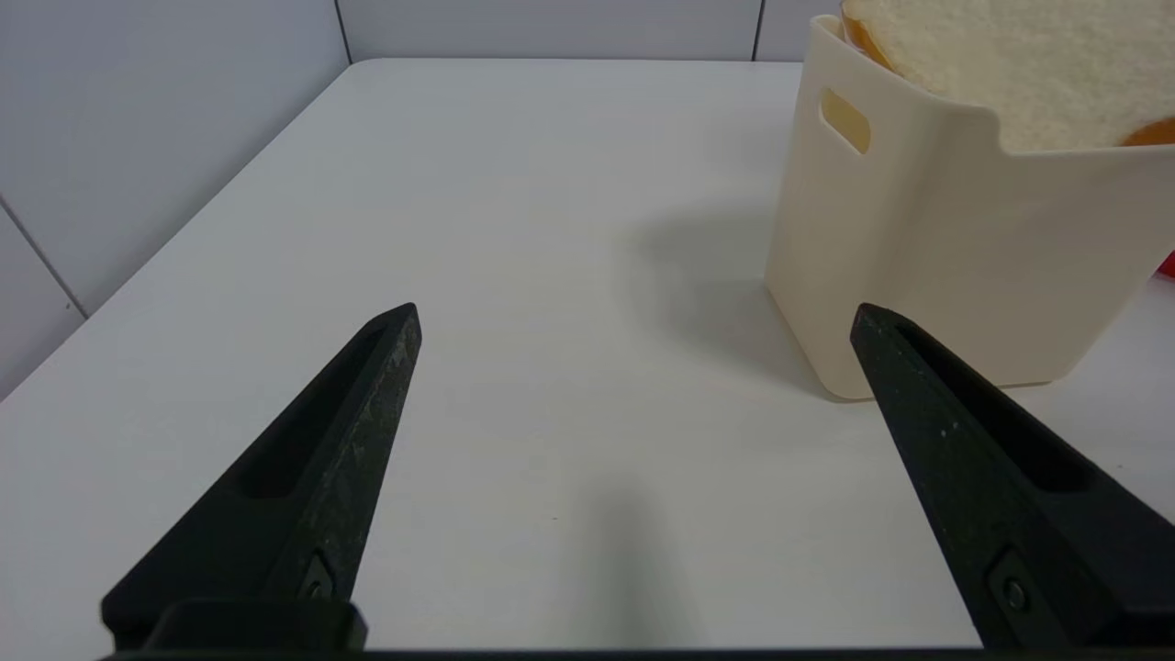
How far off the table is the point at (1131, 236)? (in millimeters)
76
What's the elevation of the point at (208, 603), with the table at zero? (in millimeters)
123
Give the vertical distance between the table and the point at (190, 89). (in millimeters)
56
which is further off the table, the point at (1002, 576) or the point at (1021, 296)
point at (1002, 576)
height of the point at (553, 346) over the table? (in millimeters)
0
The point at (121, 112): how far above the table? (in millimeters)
65
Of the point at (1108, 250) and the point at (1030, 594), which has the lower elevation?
point at (1108, 250)
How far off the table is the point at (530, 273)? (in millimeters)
0
